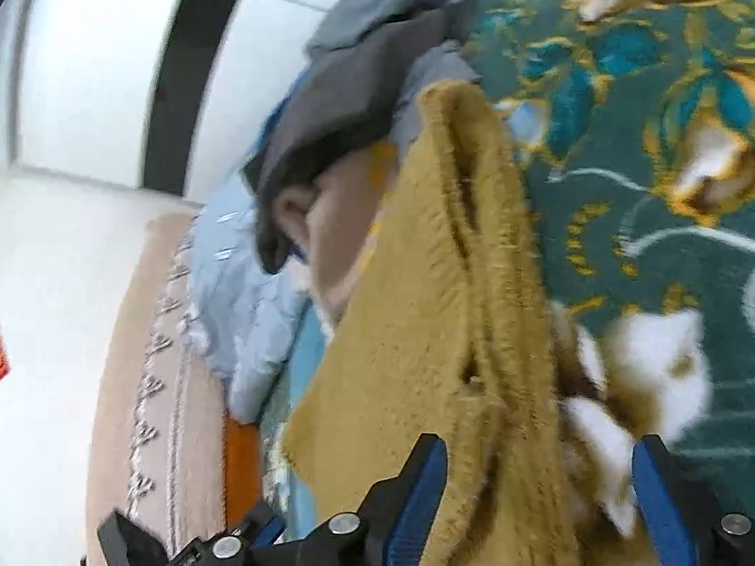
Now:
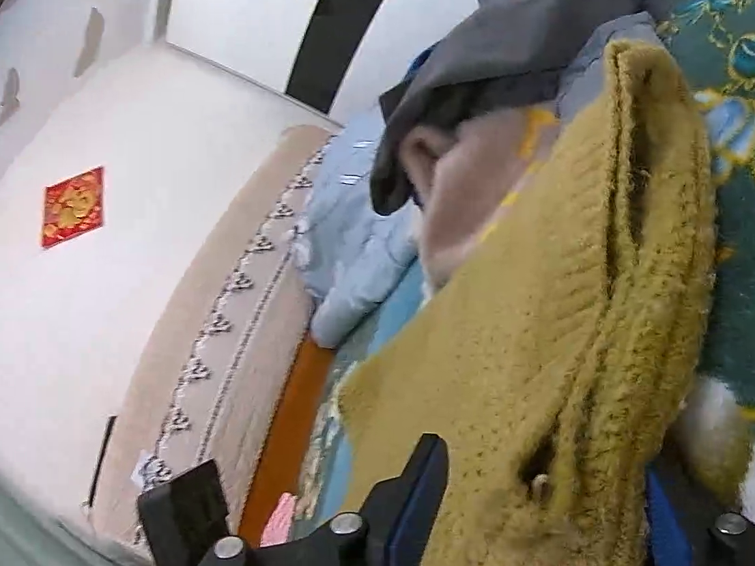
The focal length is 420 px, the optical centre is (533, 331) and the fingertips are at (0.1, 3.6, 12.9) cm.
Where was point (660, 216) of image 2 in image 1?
[486, 207]
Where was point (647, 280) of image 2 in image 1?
[491, 251]
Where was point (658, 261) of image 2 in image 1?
[493, 237]
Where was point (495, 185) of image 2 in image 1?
[361, 220]
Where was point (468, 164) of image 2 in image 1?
[335, 209]
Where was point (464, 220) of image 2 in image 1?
[342, 257]
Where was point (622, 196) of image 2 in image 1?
[456, 201]
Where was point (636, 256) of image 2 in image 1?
[477, 239]
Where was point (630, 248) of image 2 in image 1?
[471, 235]
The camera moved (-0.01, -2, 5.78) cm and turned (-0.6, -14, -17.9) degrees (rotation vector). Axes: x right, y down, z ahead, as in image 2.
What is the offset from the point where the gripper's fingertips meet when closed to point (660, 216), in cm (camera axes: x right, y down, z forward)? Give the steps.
In image 1: (486, 207)
Lens distortion: too large to triangulate
Depth by eye ≈ 12.0 cm
Right of the camera ≈ 3.9 cm
Down from the camera ≈ -3.5 cm
From the fingertips = (right, down, depth) - fingertips = (3.9, -3.5, 12.0) - (0.1, 3.6, 12.9) = (3.8, -7.1, -0.9) cm
If I closed now, would that point be between the fingertips? no
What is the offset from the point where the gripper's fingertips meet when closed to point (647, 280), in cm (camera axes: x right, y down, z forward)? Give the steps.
In image 1: (491, 251)
Lens distortion: too large to triangulate
Depth by eye ≈ 11.0 cm
Right of the camera = (x - centre x) × depth / focal length = (647 - 533) × 11.0 / 420 = 3.0 cm
Down from the camera = (y - centre y) × depth / focal length = (280 - 331) × 11.0 / 420 = -1.3 cm
From the fingertips = (right, down, depth) - fingertips = (3.0, -1.3, 11.0) - (0.1, 3.6, 12.9) = (2.9, -4.9, -1.9) cm
If I closed now, would that point be between the fingertips? no
